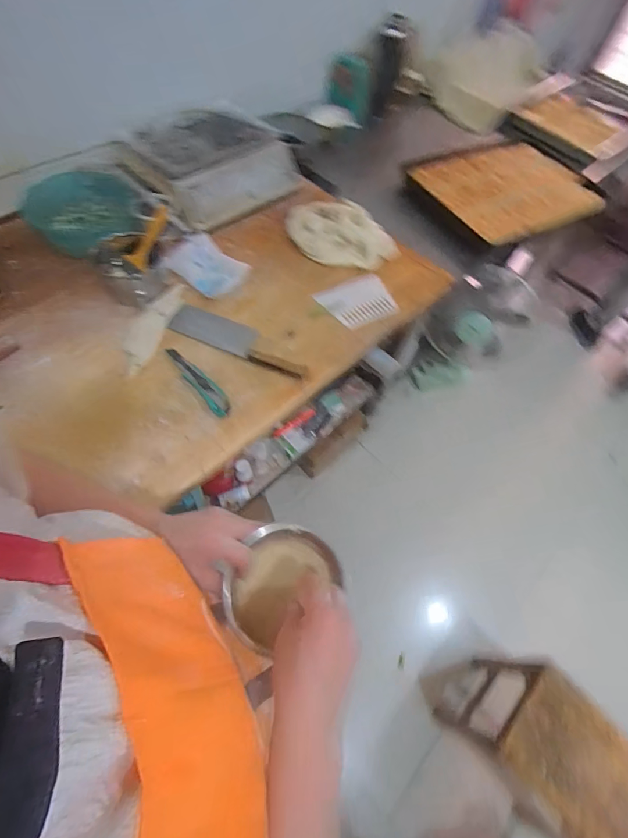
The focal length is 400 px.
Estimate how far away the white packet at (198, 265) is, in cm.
82.5
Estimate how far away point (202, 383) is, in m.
0.690
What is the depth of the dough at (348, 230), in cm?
90.0
